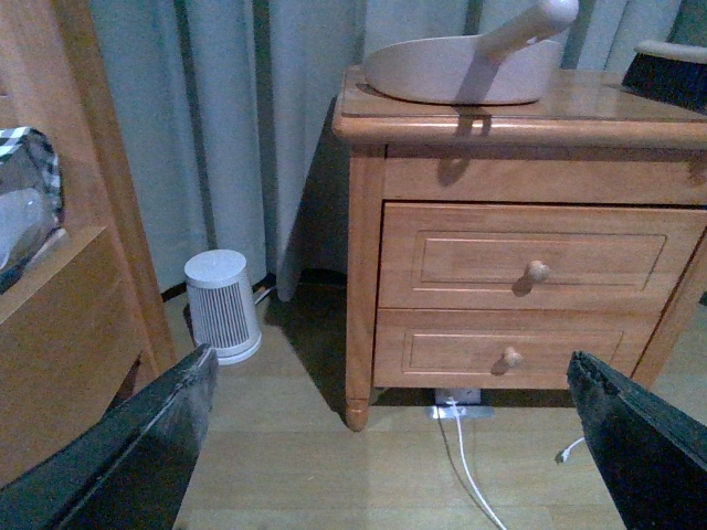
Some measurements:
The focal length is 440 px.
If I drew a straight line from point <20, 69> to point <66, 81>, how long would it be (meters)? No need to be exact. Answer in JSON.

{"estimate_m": 0.04}

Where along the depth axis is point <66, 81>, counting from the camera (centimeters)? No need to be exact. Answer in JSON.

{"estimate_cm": 41}

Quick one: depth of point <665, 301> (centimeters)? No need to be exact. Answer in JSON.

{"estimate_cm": 54}

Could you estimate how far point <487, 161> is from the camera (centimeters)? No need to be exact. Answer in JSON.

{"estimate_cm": 46}

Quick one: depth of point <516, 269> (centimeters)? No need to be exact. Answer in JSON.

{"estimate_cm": 52}

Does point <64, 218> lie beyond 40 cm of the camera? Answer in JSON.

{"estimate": true}

